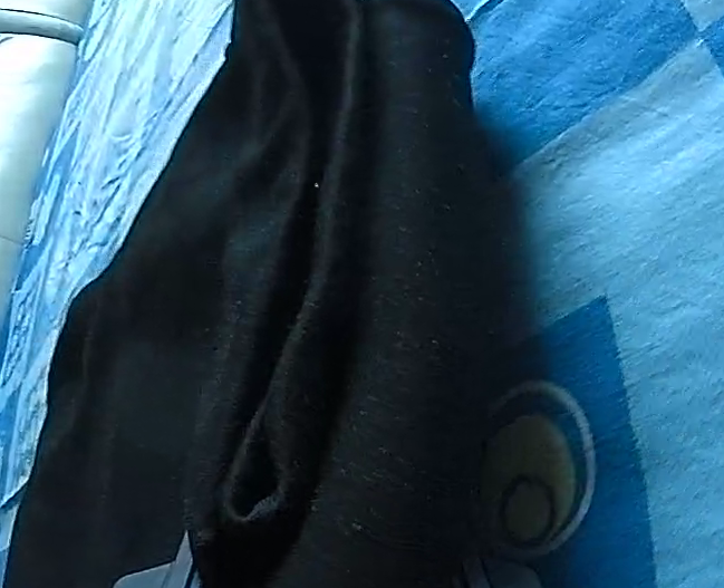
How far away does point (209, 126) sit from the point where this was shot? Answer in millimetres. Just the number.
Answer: 176
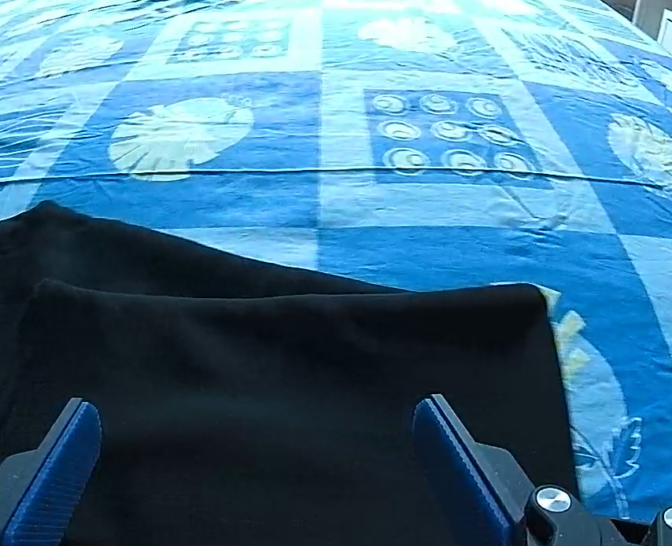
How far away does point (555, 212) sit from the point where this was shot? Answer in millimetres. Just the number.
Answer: 338
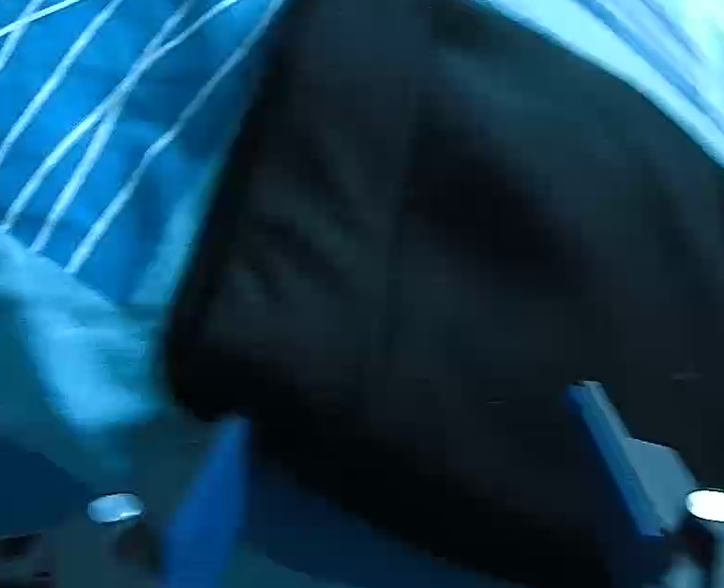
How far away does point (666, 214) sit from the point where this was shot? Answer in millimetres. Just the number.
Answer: 190
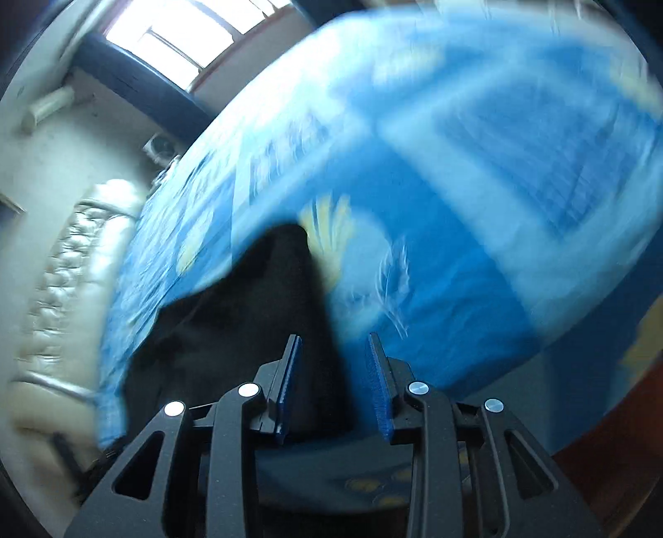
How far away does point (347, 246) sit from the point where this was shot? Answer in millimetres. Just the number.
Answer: 195
